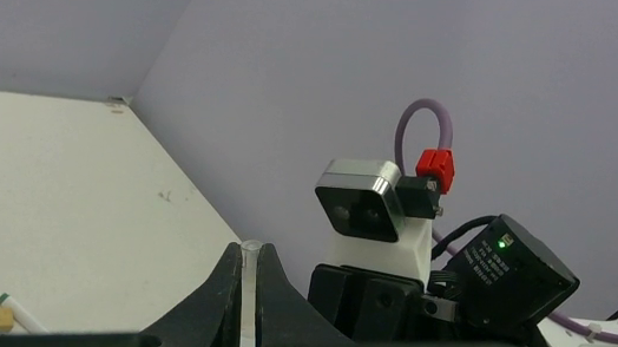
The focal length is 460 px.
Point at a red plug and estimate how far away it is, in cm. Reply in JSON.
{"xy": [435, 163], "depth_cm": 23.7}
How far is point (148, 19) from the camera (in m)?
0.872
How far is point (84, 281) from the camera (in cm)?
55.3
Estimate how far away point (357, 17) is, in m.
0.754
